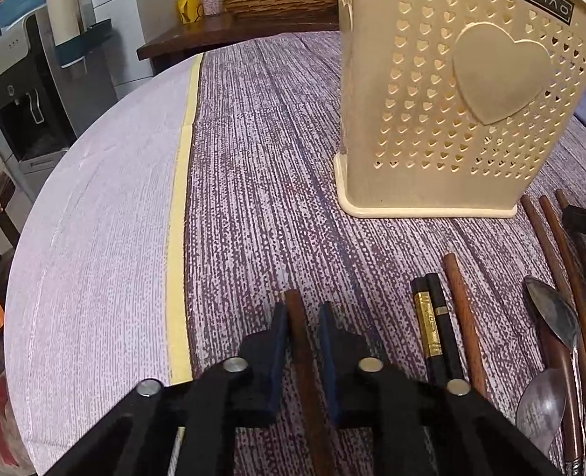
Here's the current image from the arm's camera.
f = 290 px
Measure how far pixel <298, 227> and pixel <505, 67> are from each other. Give it in cm.
13.6 centimeters.
Which is closest to the camera between pixel <274, 84> and pixel <298, 227>?
Pixel <298, 227>.
distance from pixel <186, 469> to pixel <211, 69>? Give it in cm.
39.3 centimeters.
How far is pixel <330, 356> from me, looking through this camera? Give it in cm.
8.4 centimeters.
